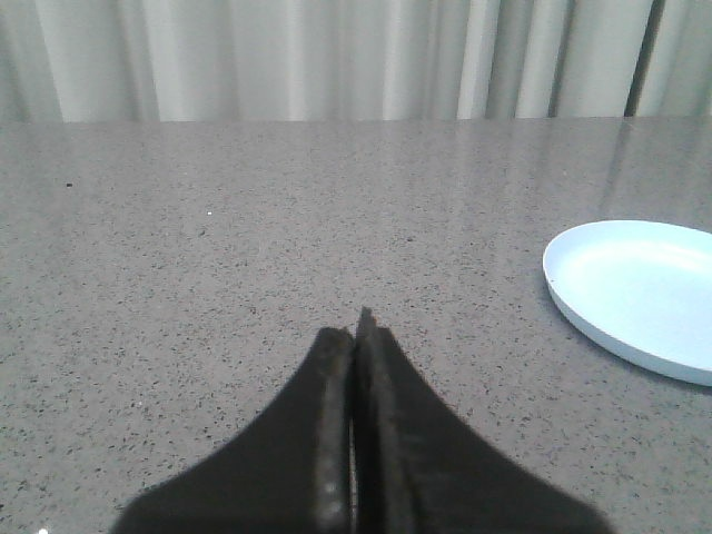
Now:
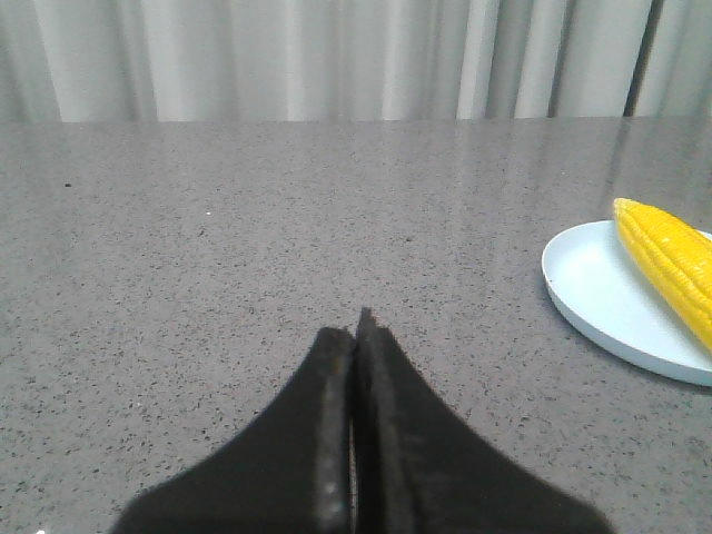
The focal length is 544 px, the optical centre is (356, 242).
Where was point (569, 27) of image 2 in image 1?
[569, 27]
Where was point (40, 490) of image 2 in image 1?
[42, 488]
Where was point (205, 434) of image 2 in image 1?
[206, 433]
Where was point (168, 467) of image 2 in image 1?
[170, 466]
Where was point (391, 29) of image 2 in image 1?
[391, 29]
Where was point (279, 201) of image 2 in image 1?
[280, 201]
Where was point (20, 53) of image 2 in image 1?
[21, 53]
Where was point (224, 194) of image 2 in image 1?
[225, 193]
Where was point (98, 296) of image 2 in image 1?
[99, 295]
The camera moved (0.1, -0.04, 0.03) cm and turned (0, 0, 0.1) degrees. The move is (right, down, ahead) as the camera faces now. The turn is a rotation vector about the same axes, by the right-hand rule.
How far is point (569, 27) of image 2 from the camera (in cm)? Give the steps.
Match in image 1: (569, 27)
Lens distortion: small
Without the rotation = (569, 27) rotated by (0, 0, -0.1) degrees = (569, 27)
Disparity in x = 569 − 569 = 0 px, too small to triangulate
Depth ≈ 75.2 cm
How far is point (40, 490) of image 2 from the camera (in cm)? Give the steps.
Match in image 1: (42, 488)
Lens distortion: small
Without the rotation = (42, 488) rotated by (0, 0, -0.1) degrees = (42, 489)
Disparity in x = 42 − 40 = 2 px, too small to triangulate
Depth ≈ 26.0 cm
